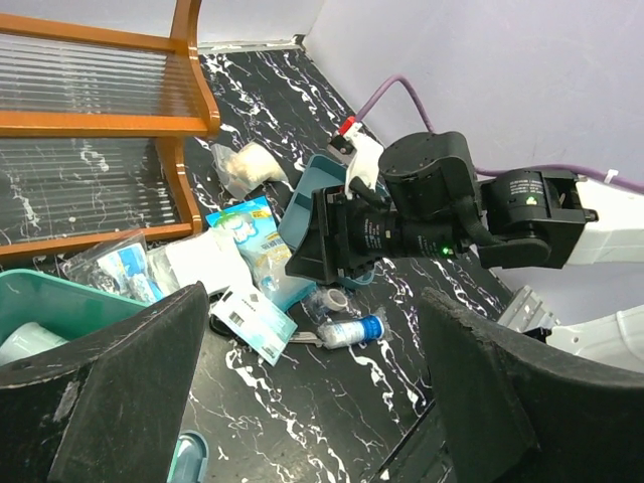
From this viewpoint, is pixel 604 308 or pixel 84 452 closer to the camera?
pixel 84 452

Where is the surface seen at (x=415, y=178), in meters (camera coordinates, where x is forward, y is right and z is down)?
(0.303, 0.077, -0.050)

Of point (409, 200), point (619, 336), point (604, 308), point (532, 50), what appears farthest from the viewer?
point (604, 308)

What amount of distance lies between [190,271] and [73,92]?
215mm

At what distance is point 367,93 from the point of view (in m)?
0.870

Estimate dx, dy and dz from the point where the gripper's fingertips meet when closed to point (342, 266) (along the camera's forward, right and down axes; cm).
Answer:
(26.0, 3.1, 0.4)

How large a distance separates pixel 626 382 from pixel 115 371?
9.3cm

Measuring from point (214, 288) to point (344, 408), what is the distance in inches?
8.52

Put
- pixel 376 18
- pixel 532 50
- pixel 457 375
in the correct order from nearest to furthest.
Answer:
pixel 457 375
pixel 532 50
pixel 376 18

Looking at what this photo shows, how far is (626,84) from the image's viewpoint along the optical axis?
571 mm

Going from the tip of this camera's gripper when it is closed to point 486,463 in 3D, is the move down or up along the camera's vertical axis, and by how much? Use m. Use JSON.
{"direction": "down", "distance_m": 0.031}

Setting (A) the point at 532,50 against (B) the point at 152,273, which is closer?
(B) the point at 152,273

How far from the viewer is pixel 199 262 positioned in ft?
1.553

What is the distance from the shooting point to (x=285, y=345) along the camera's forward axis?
0.486 m

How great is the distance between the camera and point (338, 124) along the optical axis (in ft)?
2.622

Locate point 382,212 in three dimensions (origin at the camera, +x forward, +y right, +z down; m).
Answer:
(0.377, 0.065, -0.030)

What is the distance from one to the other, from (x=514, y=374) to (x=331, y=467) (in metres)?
0.429

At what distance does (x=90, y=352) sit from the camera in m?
0.084

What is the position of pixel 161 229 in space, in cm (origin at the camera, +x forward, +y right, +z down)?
(46.7, -18.2, -1.7)

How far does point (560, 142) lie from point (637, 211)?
1.355 feet

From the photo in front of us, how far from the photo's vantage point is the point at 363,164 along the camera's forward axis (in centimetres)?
38.5

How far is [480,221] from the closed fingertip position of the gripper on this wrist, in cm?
21.9

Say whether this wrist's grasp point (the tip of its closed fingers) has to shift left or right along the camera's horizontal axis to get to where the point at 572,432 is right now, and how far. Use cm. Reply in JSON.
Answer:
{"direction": "right", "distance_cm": 4.1}

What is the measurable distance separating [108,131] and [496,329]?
0.365m

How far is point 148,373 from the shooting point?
99mm

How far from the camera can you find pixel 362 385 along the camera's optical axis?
1.682 ft
